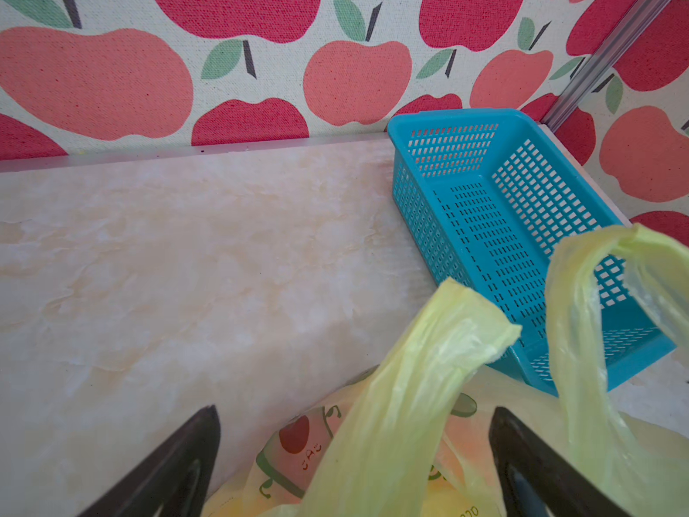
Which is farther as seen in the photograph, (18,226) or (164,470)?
(18,226)

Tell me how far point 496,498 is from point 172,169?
1.505 ft

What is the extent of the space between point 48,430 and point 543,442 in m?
0.36

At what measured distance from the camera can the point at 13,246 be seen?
316mm

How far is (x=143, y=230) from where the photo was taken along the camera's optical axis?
1.153 feet

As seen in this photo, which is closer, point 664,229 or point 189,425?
point 189,425

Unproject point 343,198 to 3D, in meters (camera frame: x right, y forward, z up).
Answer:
(-0.001, 0.436, 0.084)

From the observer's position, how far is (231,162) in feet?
1.40

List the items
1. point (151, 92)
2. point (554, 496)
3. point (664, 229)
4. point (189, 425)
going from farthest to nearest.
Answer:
point (664, 229)
point (151, 92)
point (189, 425)
point (554, 496)

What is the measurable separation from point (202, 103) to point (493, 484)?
0.49 m

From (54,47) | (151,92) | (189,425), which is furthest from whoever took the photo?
(151,92)

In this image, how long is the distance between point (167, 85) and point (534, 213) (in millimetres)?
546

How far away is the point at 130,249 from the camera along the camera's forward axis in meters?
0.34

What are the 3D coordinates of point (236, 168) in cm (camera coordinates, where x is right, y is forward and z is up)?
(-15.3, 42.3, 12.0)

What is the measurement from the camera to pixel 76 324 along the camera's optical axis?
29.3cm

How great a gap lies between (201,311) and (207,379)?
68 millimetres

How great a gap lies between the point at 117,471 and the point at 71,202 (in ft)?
0.92

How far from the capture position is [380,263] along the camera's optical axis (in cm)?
39.4

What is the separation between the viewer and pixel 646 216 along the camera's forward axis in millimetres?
574

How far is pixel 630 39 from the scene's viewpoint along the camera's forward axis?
0.54m

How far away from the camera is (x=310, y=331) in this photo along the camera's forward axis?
0.33 metres

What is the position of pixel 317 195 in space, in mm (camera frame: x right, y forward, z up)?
(-40, 428, 87)

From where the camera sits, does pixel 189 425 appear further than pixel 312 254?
No
